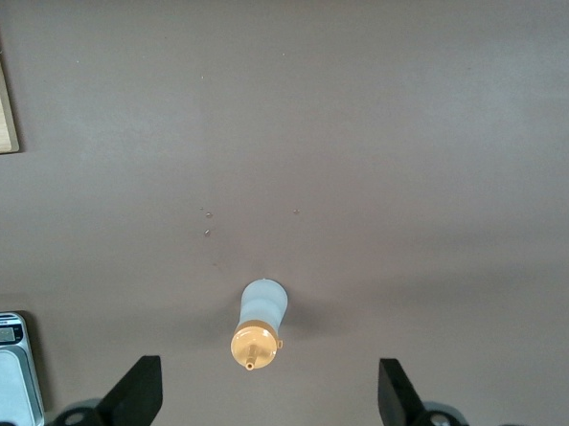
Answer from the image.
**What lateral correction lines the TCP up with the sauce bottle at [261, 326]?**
Just about 2.9cm left.

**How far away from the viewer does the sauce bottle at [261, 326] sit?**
Around 42.6cm.

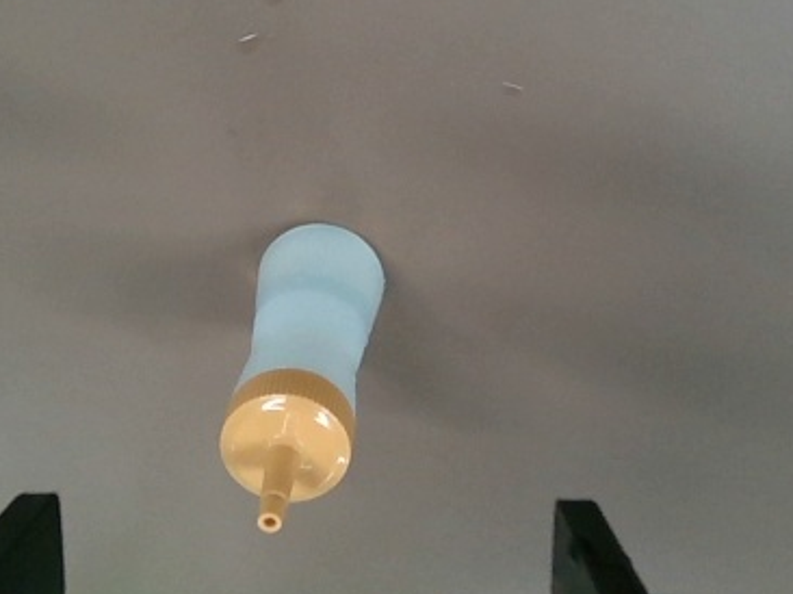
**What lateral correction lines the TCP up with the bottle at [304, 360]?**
Just about 1.5cm left.

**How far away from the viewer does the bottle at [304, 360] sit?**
Around 35.0cm.

